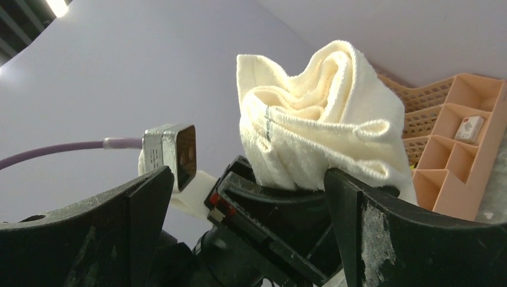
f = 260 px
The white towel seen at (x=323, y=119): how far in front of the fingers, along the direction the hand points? 0.5 inches.
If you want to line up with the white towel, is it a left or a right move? Looks like right.
